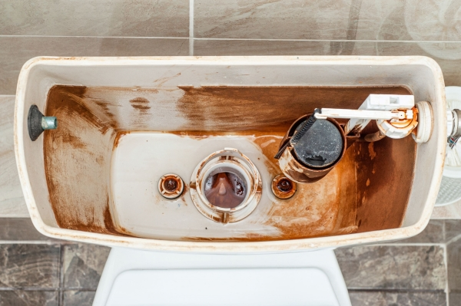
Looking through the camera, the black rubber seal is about nineteen inches away.
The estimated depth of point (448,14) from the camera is twenty-six inches.
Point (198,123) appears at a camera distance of twenty-three inches.
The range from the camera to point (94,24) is twenty-six inches.
